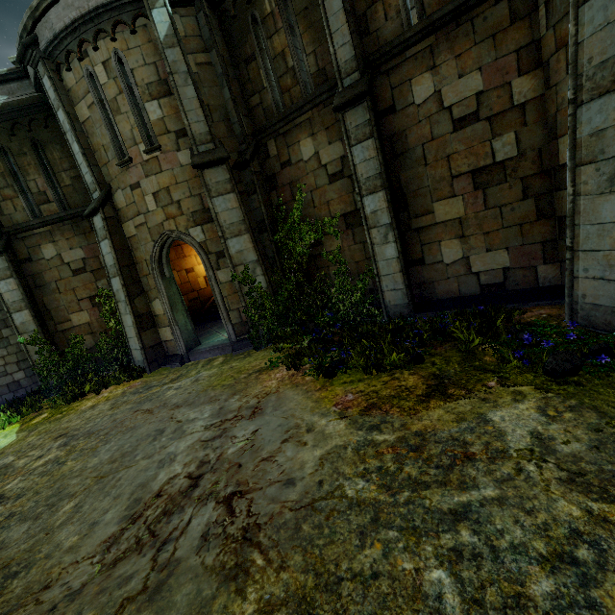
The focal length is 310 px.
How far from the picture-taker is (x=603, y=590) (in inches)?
76.6

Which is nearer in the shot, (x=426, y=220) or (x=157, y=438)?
(x=157, y=438)

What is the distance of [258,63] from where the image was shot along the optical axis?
8344 millimetres

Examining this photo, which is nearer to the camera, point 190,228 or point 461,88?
point 461,88

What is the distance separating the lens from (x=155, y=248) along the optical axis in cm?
938

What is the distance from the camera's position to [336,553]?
2590 millimetres

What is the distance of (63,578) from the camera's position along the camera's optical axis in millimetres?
3145

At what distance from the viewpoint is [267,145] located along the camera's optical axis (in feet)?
29.5

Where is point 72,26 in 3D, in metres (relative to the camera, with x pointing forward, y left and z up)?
(8.05, 6.15, 7.36)

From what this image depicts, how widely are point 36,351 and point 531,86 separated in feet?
49.8

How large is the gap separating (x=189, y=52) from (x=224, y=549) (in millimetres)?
11009

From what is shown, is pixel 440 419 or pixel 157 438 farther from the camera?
pixel 157 438

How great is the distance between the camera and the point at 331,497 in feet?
10.3

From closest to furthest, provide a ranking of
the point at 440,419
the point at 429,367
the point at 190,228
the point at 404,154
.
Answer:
the point at 440,419, the point at 429,367, the point at 404,154, the point at 190,228

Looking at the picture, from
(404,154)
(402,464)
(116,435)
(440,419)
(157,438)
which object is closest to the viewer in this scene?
(402,464)

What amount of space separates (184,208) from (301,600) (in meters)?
9.14

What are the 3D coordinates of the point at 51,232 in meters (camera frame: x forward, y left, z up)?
(10.92, 9.10, 2.68)

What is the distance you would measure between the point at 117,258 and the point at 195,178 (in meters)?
3.49

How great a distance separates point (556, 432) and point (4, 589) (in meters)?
5.91

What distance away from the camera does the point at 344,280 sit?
27.8 ft

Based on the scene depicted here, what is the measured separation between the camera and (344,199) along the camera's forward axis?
8.09 m

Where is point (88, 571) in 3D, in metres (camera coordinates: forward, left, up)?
(3.16, 2.25, -2.71)

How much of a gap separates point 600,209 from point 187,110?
924 cm
